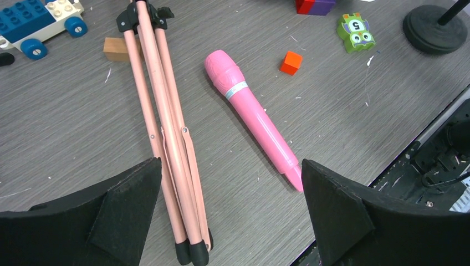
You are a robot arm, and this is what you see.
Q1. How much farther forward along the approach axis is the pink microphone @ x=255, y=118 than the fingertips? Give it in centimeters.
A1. About 15.2 centimeters, forward only.

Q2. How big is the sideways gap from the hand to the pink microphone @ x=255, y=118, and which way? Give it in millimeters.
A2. My estimate is 31 millimeters right.

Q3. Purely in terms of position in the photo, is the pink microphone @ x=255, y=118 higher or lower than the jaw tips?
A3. In the photo, the pink microphone @ x=255, y=118 appears higher than the jaw tips.

